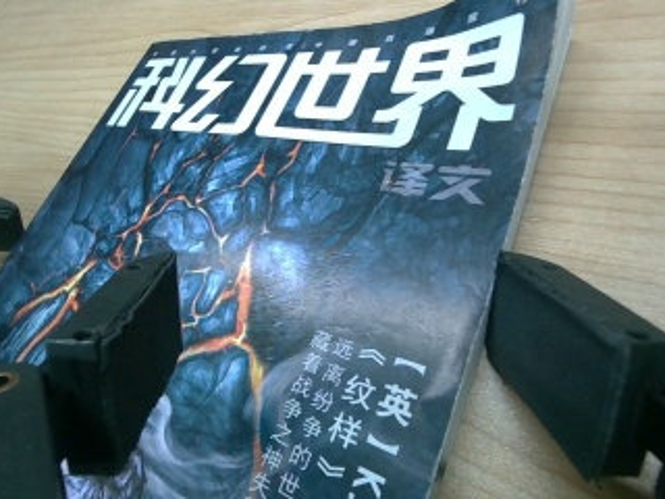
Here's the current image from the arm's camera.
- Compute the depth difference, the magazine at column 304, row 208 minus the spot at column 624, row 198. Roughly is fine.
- It's 2 cm farther away.
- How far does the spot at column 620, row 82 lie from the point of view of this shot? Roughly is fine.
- Roughly 13 cm from the viewpoint.
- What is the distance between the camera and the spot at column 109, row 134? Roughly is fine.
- Depth: 19 cm.
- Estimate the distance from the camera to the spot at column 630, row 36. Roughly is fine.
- Estimated at 13 cm.
